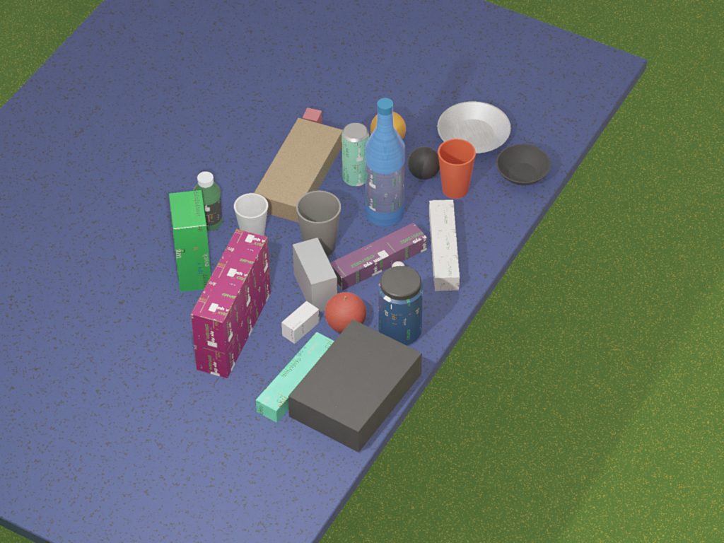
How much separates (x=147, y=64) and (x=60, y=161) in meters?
0.325

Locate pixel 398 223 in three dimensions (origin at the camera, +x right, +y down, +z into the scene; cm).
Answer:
(7.2, -9.4, 429.4)

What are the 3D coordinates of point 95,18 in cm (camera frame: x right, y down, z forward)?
(-57.5, -54.7, 469.9)

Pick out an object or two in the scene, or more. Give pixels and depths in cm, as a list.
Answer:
- ball (423, 162): 432.4 cm

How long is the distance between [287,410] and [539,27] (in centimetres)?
115.6

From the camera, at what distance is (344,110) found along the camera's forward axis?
14.781 feet

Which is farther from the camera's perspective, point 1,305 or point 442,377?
point 442,377

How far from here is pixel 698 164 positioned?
5.550 metres

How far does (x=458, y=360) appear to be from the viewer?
16.832ft

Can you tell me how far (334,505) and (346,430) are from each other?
0.139 meters

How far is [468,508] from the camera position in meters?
4.850

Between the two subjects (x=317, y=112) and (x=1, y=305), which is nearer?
(x=1, y=305)

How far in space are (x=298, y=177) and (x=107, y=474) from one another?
0.767 meters

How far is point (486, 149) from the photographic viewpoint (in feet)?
14.446

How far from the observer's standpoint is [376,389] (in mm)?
3940

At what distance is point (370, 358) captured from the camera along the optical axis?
398.8cm

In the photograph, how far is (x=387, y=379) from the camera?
395.5 centimetres

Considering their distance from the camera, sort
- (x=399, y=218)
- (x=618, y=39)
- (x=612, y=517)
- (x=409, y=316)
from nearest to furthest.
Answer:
(x=409, y=316) < (x=399, y=218) < (x=612, y=517) < (x=618, y=39)
